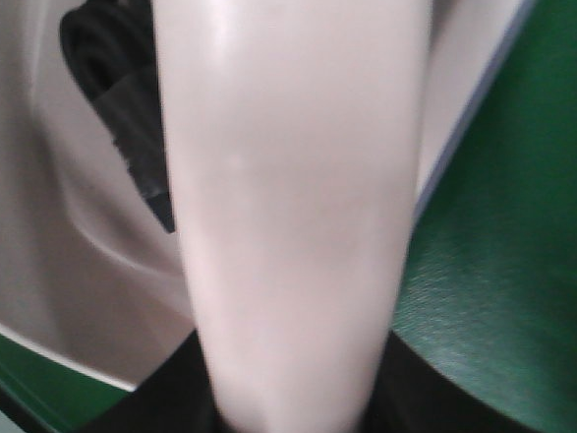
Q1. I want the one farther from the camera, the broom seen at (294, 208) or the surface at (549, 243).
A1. The surface at (549, 243), it's more distant.

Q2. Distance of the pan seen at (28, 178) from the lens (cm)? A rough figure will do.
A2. Close to 17 cm.

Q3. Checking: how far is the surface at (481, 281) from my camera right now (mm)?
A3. It's about 186 mm away.

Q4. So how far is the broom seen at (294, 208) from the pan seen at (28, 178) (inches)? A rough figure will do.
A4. They're about 5 in apart.

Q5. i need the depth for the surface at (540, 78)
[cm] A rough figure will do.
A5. Around 16 cm.

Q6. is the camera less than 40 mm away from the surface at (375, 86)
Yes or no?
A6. No.

